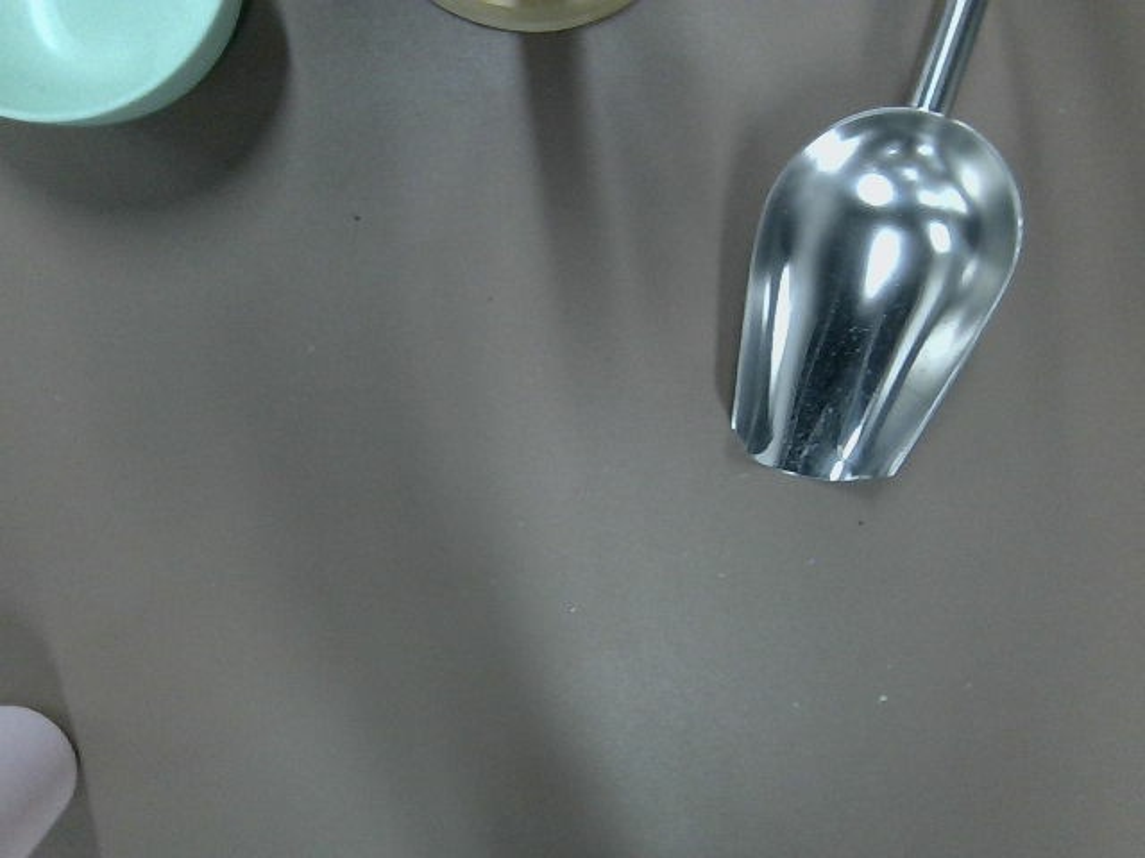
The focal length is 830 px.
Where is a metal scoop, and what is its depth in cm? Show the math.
Position in the image: (888, 240)
Edges: (779, 180), (996, 301)
Size in pixels = √((996 - 779)² + (301 - 180)²) = 248 px
Physical size ≈ 9.7 cm
Depth = focal length · physical size / size in pixels = 830 · 9.7 / 248 = 32.5 cm
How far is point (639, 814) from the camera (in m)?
0.368
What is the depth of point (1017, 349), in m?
0.352
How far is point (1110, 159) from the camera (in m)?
0.345
